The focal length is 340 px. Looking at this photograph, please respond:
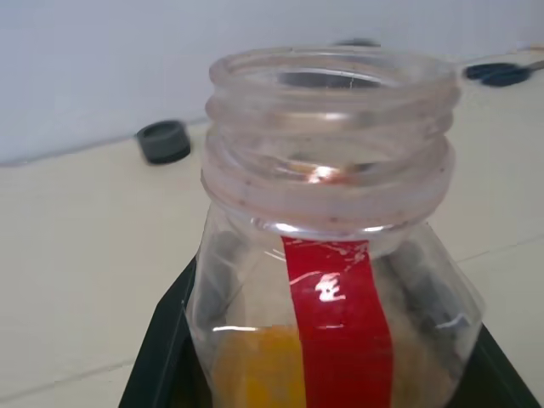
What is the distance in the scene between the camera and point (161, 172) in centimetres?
43.4

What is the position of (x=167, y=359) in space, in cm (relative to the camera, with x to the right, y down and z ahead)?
(-1.9, 2.8, 6.0)

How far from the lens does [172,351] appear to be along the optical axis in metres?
0.06

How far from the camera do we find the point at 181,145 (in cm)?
43.6

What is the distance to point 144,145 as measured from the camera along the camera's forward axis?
441mm

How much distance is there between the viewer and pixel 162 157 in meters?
0.43

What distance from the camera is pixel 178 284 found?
78 mm

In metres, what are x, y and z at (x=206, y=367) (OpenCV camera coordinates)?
(-0.014, 0.033, 0.066)

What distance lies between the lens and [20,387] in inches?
8.62

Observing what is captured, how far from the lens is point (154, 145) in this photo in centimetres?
43.5

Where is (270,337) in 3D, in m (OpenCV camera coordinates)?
(-0.001, 0.030, 0.074)

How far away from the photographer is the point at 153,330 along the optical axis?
0.07 metres
